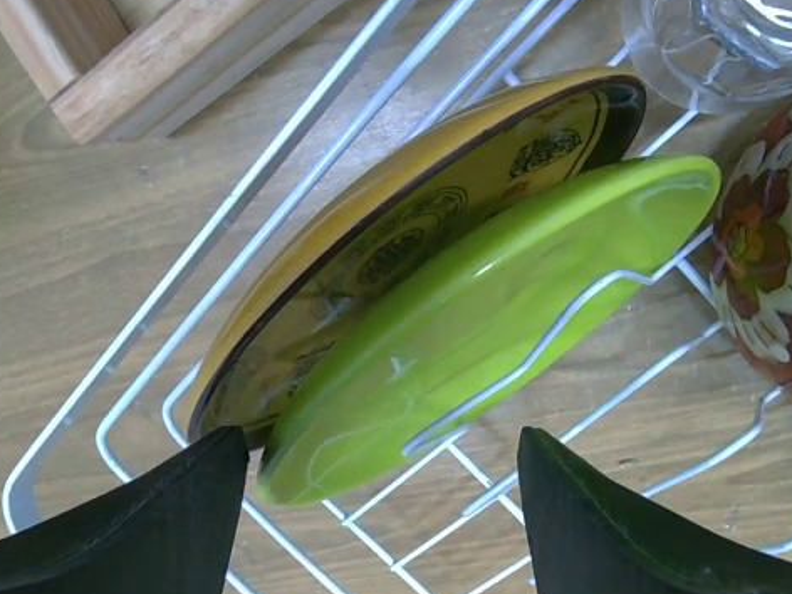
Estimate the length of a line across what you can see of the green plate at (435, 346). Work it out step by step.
True size ≈ 12.2 cm
Edges: (261, 488), (694, 156)
Apparent size = √((694 - 261)² + (488 - 156)²) = 546 px
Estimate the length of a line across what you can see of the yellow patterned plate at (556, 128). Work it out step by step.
True size ≈ 11.1 cm
Edges: (194, 404), (613, 69)
Apparent size = √((613 - 194)² + (404 - 69)²) = 536 px
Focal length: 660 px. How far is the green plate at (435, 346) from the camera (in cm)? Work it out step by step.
Distance = focal length × true size / apparent size = 660 × 12.2 / 546 = 14.7 cm
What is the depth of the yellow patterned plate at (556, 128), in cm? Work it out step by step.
Distance = focal length × true size / apparent size = 660 × 11.1 / 536 = 13.7 cm
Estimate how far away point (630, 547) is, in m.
0.080
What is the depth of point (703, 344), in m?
0.250
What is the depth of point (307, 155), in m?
0.258
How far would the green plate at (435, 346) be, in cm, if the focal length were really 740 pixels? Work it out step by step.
Distance = focal length × true size / apparent size = 740 × 12.2 / 546 = 16.5 cm
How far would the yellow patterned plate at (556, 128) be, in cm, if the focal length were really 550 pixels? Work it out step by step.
Distance = focal length × true size / apparent size = 550 × 11.1 / 536 = 11.4 cm
